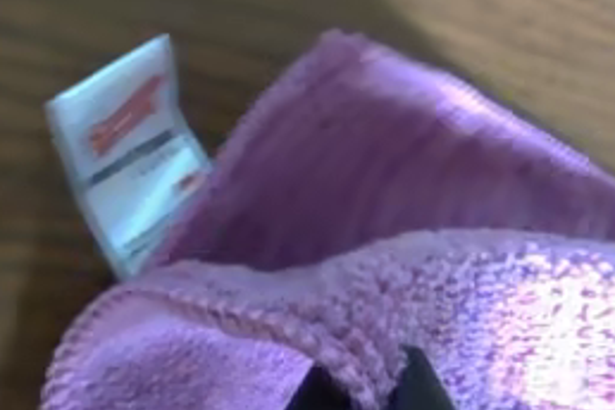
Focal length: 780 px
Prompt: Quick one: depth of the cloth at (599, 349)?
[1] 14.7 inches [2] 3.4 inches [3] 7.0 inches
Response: 3

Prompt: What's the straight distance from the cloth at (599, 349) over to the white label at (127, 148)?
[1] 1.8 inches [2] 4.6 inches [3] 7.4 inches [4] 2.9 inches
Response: 2

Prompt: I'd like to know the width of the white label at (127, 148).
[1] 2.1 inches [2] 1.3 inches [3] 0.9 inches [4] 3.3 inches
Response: 3

